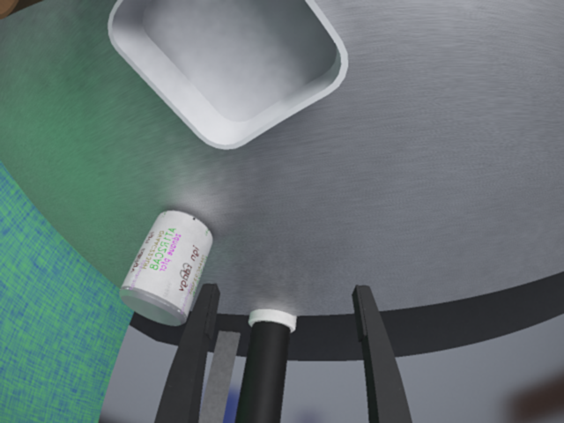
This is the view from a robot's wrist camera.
- Euclidean distance to the tray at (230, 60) from fingertips: 14.8 cm
- the can left/right of gripper: Left
- point (373, 168) lateral side vs the fingertips: Right
- the can approach depth from the fingertips: 6.0 cm
- point (511, 254) left-right offset from the gripper axis: 32.5 cm right
- point (338, 257) lateral displacement from the gripper axis: 6.3 cm right
- fingertips to point (373, 168) along approach axis: 11.0 cm
